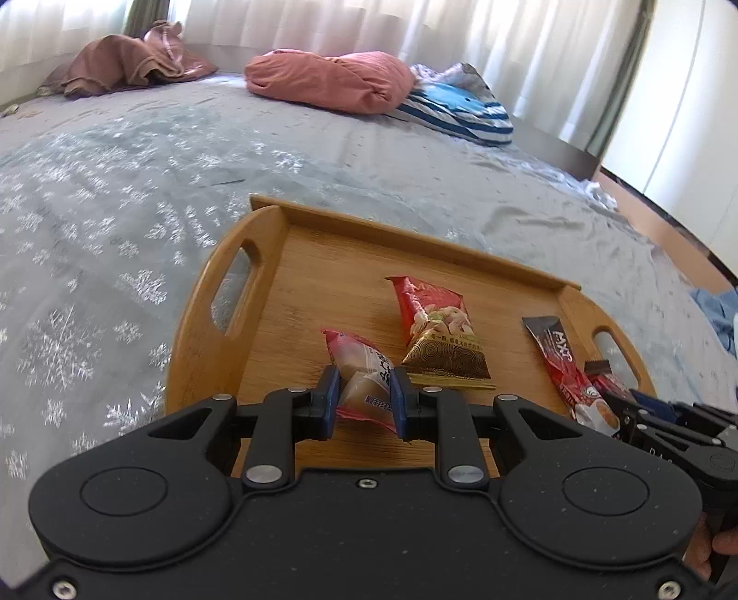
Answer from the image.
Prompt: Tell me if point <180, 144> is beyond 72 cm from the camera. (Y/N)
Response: N.

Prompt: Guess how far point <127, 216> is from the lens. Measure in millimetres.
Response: 244 mm.

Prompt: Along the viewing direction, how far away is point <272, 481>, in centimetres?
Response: 5.7 cm.

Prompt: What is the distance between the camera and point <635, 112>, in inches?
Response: 41.1 in.

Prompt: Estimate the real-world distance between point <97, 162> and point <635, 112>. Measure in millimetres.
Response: 1841 mm.

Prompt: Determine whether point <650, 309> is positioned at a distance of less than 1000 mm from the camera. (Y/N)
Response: Y.

